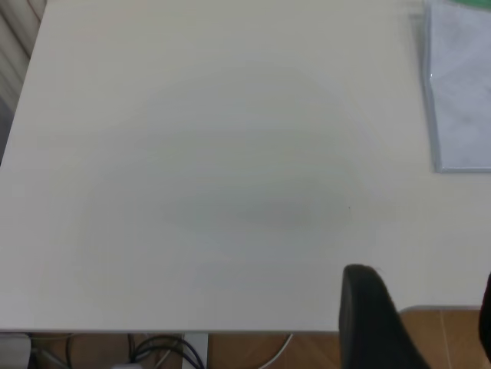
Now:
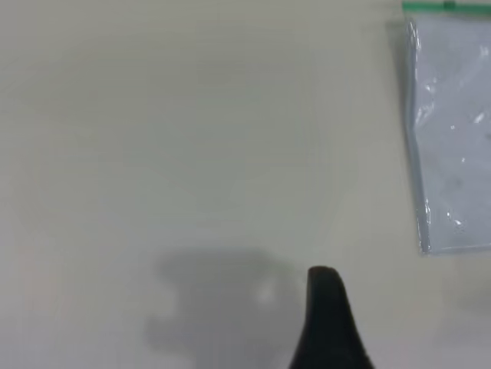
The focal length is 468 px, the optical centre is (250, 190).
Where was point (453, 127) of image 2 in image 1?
[462, 84]
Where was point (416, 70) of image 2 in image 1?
[432, 42]
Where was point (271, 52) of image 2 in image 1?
[318, 29]
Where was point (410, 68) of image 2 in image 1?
[427, 42]
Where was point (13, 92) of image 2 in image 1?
[124, 42]
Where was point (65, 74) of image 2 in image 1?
[163, 34]
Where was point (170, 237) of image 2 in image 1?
[227, 144]
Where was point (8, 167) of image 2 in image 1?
[112, 88]
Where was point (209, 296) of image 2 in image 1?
[253, 187]
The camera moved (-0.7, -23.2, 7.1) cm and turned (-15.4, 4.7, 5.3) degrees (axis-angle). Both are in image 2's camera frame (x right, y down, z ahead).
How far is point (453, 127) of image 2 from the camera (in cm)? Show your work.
Match in image 1: (462, 84)
Lens distortion: small
Without the rotation = (462, 84) rotated by (15.4, -4.7, -5.3) degrees = (420, -74)
Parallax in y = -74 - 127 = -201 px
Pixels from centre = -74 - 190 = -264 px
Depth = (focal length × move down - pixels from centre × move ahead) / parallax = (468 × (-23.2) - (-264) × 7.1) / (-201) = (-10857.6 - (-1874.4)) / (-201) = -8983.2 / (-201) = 44.7 cm
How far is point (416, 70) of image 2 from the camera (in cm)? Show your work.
Match in image 1: (432, 42)
Lens distortion: small
Without the rotation = (432, 42) rotated by (15.4, -4.7, -5.3) degrees = (389, -123)
Parallax in y = -123 - 70 = -193 px
Pixels from centre = -123 - 190 = -313 px
Depth = (focal length × move down - pixels from centre × move ahead) / parallax = (468 × (-23.2) - (-313) × 7.1) / (-193) = (-10857.6 - (-2222.3)) / (-193) = -8635.3 / (-193) = 44.7 cm
